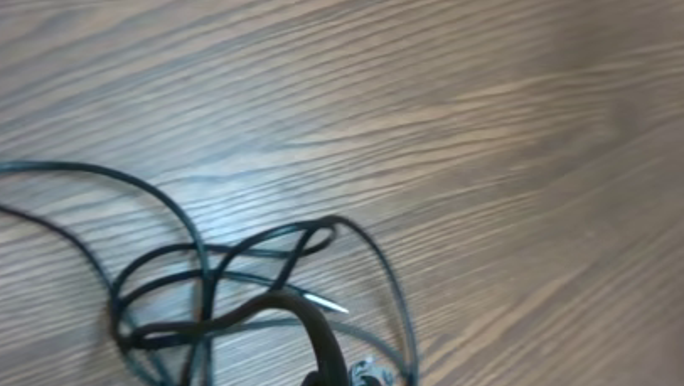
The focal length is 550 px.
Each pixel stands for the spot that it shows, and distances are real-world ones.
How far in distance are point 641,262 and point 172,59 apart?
411mm

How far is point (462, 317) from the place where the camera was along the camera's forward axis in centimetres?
39.4

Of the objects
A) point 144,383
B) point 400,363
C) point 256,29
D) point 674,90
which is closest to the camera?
point 144,383

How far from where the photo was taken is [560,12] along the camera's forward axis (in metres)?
0.502

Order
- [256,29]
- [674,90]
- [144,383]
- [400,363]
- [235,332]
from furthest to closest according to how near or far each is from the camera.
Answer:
[674,90]
[256,29]
[400,363]
[235,332]
[144,383]

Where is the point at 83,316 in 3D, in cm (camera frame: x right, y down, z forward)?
(-14.7, 7.0, 31.1)

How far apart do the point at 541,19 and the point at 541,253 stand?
215 mm

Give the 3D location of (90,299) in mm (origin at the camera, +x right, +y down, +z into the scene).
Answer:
(-145, 61, 315)

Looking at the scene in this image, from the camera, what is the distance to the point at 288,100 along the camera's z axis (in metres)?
0.388

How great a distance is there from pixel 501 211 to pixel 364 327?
0.146m

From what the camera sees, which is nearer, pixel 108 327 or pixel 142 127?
pixel 108 327

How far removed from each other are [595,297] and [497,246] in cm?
9.9

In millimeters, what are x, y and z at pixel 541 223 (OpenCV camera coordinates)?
(161, 25, 438)

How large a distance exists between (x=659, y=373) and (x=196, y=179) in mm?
401

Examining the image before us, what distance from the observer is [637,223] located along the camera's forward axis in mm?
474

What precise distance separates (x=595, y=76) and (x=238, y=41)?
32.4cm

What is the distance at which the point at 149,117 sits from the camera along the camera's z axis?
13.84 inches

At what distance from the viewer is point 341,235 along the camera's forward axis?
377mm

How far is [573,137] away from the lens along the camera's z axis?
471 millimetres

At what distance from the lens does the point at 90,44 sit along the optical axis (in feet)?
1.148

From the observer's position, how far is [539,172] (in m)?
0.449

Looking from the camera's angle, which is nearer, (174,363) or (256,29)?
(174,363)

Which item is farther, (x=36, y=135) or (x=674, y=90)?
(x=674, y=90)
